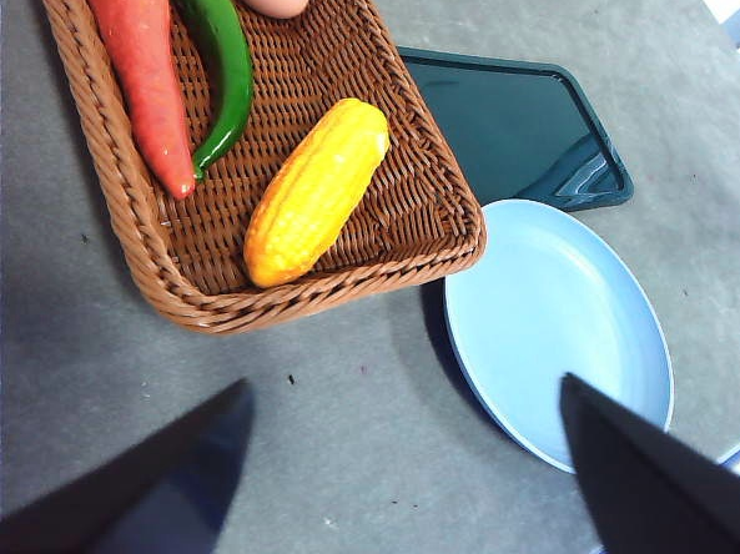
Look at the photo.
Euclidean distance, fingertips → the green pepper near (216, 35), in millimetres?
292mm
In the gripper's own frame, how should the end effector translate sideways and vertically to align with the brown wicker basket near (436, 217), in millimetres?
right: 16mm, down: 30mm
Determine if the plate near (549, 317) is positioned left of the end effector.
no
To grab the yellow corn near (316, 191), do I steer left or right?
left
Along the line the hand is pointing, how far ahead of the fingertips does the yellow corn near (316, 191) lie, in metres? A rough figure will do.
0.19m
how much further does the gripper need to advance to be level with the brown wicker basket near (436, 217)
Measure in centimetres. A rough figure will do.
23cm
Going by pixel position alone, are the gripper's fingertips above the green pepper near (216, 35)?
no
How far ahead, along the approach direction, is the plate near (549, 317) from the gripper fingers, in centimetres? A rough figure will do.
28cm
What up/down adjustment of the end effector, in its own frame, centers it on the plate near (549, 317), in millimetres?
down: 122mm
